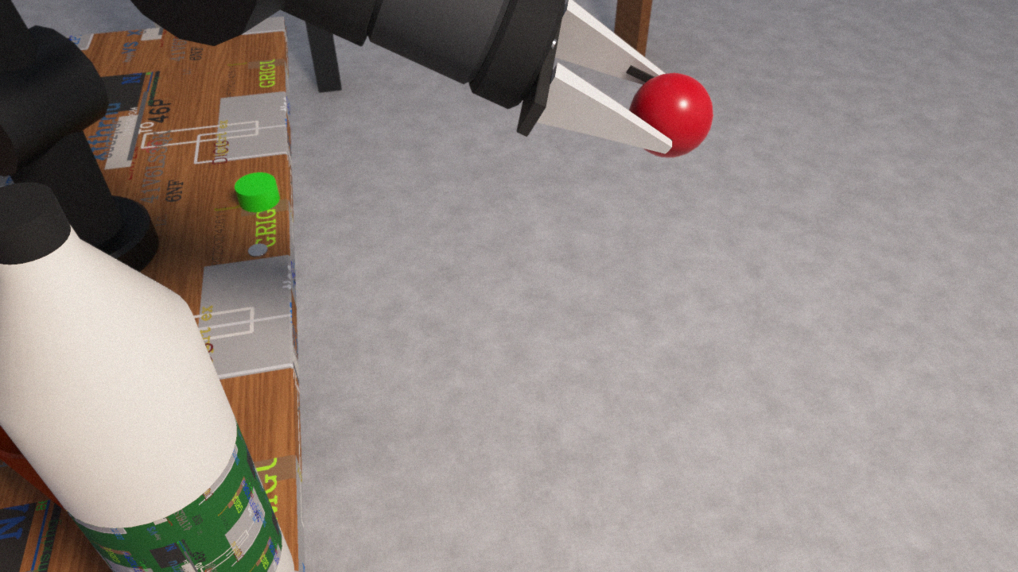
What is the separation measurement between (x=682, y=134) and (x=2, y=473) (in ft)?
1.763

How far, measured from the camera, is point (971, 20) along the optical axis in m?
2.783

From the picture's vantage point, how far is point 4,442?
0.481 meters

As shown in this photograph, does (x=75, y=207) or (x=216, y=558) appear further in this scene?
(x=75, y=207)

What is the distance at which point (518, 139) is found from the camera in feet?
7.192

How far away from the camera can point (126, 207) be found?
28.77 inches

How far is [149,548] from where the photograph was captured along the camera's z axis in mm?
370

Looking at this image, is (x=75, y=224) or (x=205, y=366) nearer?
(x=205, y=366)

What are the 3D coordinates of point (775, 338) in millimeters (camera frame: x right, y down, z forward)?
(572, 112, 1620)

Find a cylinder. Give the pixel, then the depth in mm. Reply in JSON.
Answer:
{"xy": [257, 192], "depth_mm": 772}

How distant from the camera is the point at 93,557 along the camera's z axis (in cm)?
50.7

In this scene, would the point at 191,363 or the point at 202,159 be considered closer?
the point at 191,363

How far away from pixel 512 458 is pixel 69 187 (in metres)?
0.938

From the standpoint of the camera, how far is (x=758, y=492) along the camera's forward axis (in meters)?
1.348

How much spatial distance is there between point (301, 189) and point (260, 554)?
1682mm

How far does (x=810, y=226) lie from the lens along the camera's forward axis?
6.227ft

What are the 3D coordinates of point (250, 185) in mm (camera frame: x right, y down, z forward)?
(-267, -104, 781)

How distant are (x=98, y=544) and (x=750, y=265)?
1.626 meters
